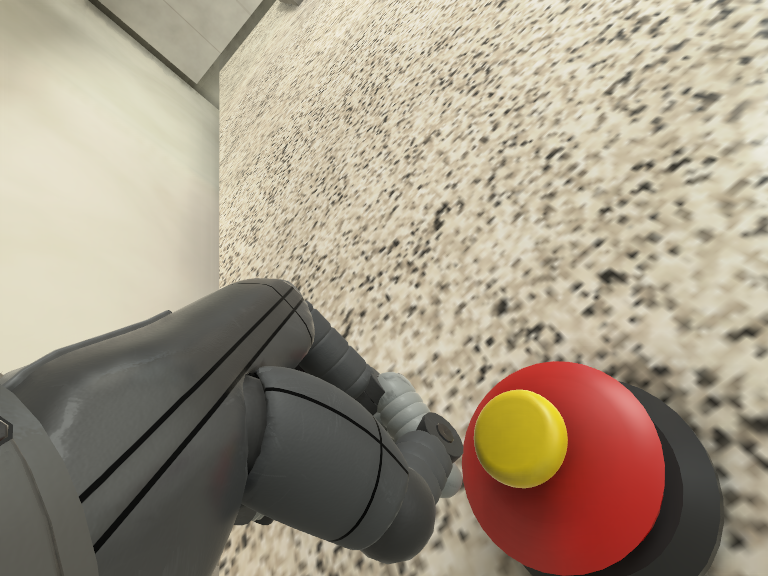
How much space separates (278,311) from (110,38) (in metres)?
2.12

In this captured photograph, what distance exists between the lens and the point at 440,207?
12.59 inches

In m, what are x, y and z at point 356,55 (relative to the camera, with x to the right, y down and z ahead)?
(-0.042, -0.353, 0.658)

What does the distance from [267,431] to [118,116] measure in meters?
1.39

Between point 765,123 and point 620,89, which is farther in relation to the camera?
point 620,89

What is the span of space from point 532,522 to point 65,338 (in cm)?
59.6

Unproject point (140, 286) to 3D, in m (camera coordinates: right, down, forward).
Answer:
(-0.403, -0.002, 0.717)

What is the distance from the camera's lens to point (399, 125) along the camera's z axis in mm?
436

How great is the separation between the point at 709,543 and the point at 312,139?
57.8cm

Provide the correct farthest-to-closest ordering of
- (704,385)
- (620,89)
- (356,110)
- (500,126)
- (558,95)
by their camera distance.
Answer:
(356,110)
(500,126)
(558,95)
(620,89)
(704,385)

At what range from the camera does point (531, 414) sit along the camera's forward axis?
0.12 metres

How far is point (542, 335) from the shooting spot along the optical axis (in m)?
0.21

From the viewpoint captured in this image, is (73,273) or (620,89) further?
(73,273)

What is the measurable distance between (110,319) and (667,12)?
0.69 meters

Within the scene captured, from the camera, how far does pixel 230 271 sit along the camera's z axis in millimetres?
548

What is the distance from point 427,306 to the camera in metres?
0.28

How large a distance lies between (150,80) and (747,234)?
1.98 m

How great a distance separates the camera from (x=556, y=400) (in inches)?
5.72

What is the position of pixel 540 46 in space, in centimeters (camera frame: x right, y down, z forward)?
(12.2, -18.9, 33.9)

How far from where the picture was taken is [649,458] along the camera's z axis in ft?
0.40

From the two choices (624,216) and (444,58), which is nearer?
(624,216)

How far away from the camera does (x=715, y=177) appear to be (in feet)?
0.64

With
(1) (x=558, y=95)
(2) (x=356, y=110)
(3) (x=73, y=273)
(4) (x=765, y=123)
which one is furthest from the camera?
(3) (x=73, y=273)
